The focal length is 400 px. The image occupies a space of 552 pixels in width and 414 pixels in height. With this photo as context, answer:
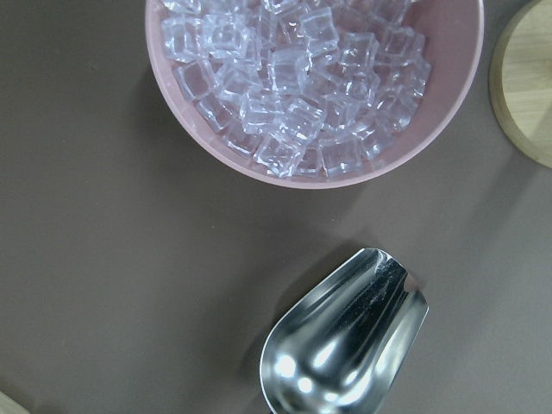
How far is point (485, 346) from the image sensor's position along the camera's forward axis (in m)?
0.33

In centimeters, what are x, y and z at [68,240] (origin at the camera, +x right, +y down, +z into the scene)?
(-17.6, 2.9, 33.7)

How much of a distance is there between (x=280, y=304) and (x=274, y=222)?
69 mm

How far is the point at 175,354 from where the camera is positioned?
0.34 meters

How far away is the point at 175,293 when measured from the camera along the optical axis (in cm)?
33.5

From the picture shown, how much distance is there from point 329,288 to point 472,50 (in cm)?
18.6

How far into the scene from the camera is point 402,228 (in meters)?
0.33

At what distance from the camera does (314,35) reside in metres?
0.28

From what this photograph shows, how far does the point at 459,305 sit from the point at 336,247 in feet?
0.37

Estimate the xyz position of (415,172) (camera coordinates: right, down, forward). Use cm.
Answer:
(11.4, -2.8, 33.0)

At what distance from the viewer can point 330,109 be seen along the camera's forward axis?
0.28 meters

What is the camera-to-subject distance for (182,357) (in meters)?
0.34

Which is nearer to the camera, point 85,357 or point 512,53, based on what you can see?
point 512,53

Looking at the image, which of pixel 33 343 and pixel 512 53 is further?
pixel 33 343

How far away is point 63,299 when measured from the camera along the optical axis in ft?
1.11

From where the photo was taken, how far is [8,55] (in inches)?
13.23

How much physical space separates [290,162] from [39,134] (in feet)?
0.74

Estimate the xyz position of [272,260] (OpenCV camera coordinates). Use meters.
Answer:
(-0.004, 0.046, 0.333)

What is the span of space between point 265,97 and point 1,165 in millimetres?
239

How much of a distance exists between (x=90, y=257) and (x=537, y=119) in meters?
0.38
